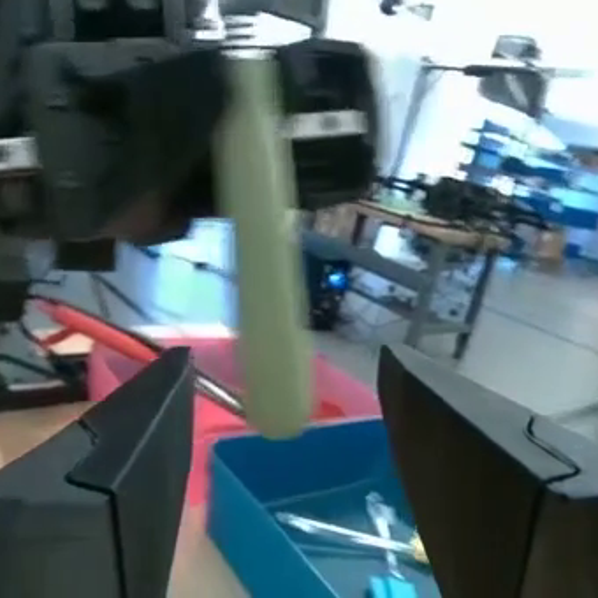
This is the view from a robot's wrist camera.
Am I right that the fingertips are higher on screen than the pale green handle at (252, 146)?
Nope
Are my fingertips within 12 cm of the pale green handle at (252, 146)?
Yep
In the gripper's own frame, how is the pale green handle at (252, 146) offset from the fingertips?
Left 0.8 cm, up 3.7 cm, forward 3.9 cm
